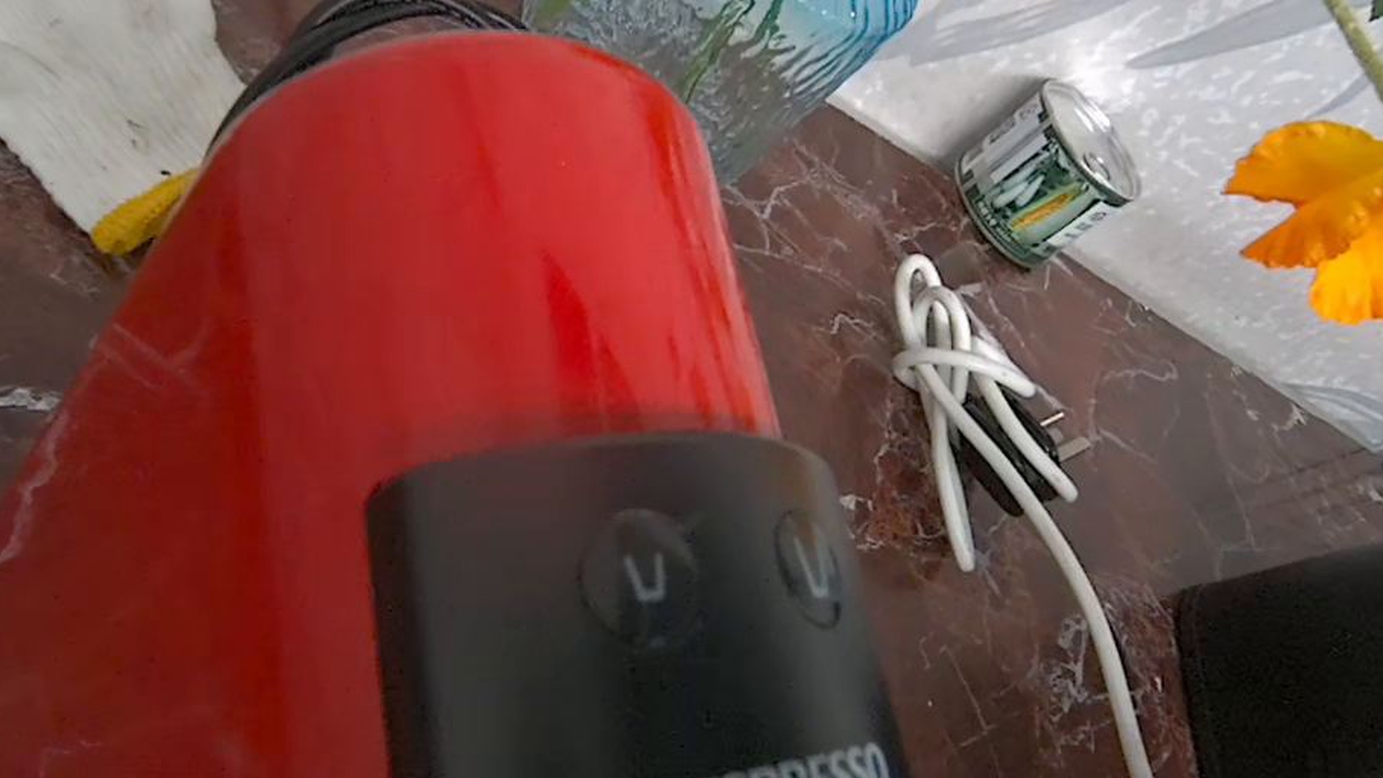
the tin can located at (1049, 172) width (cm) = 9.0
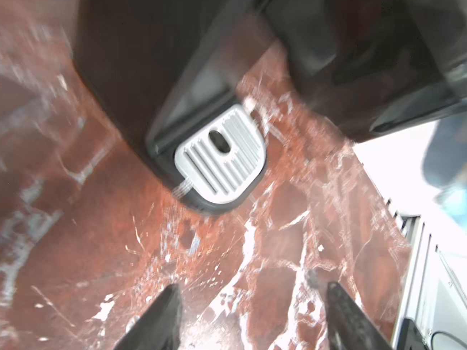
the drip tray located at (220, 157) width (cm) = 7.1
